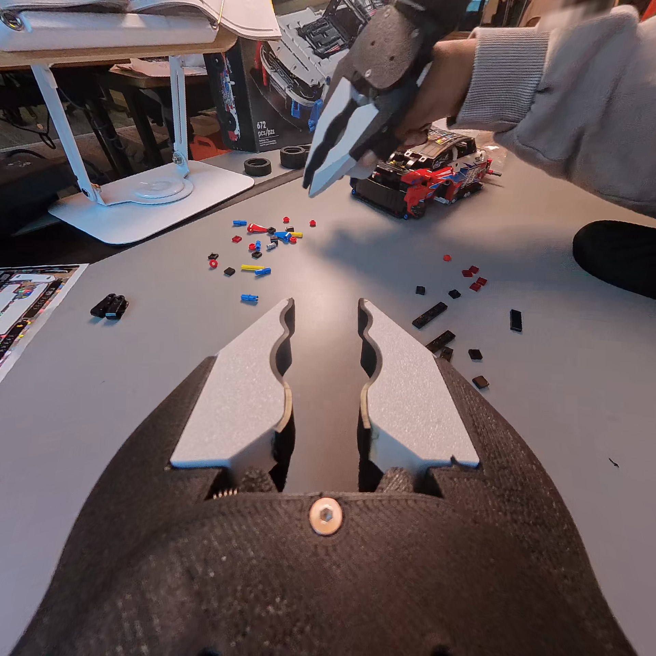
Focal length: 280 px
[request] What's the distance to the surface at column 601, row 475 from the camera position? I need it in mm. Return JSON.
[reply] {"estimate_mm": 160}
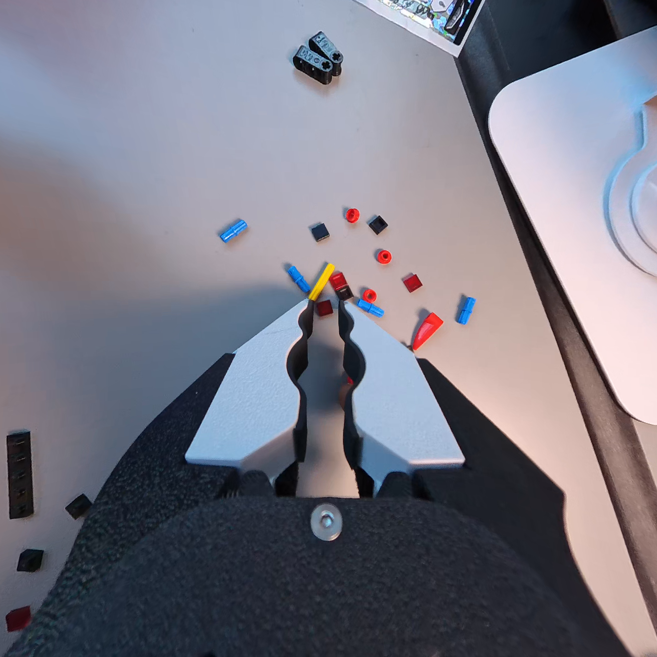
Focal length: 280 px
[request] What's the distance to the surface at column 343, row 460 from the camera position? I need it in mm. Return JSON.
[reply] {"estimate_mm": 152}
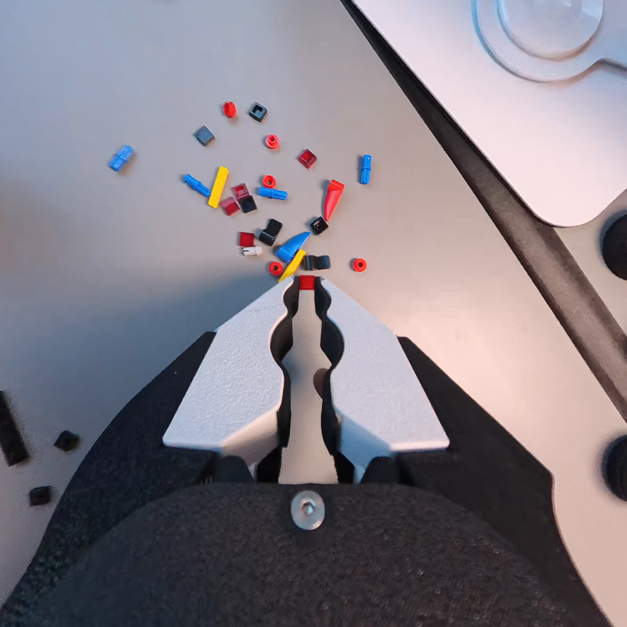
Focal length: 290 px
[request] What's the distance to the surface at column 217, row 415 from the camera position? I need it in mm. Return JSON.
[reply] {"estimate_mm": 70}
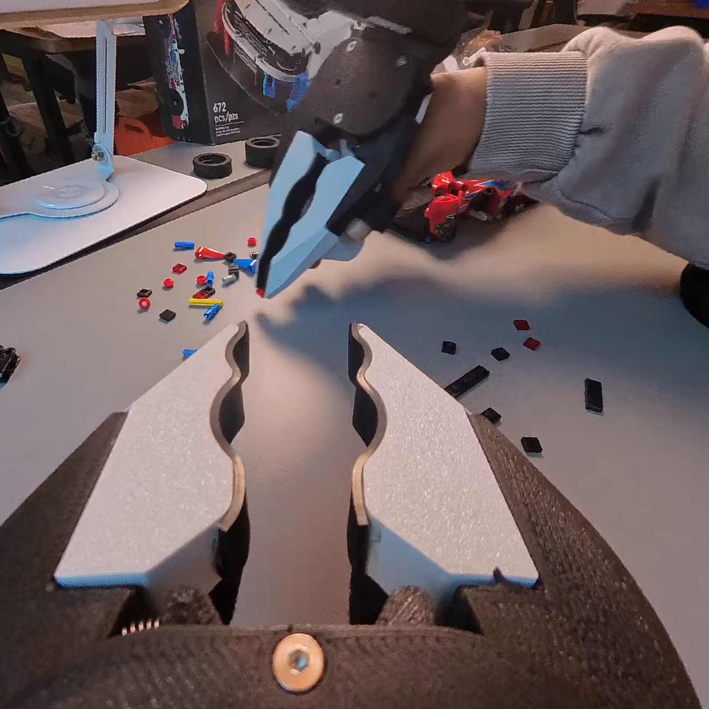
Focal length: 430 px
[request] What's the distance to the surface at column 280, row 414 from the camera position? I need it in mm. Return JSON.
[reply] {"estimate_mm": 230}
